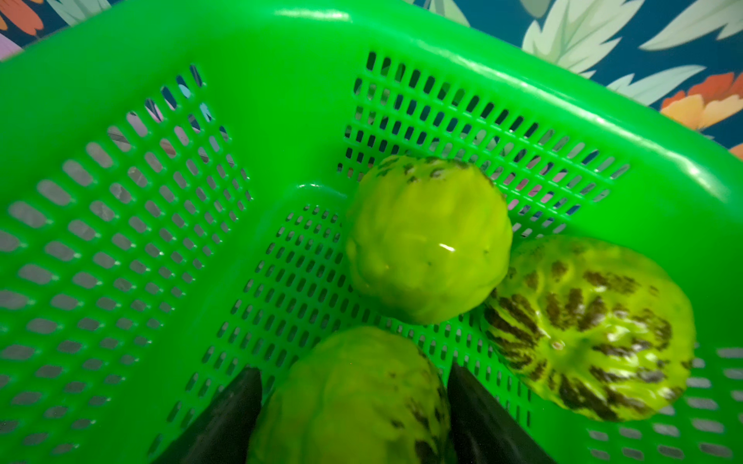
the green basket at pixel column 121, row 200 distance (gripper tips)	104 mm
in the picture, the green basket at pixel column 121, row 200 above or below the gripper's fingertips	above
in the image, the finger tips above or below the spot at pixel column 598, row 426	above
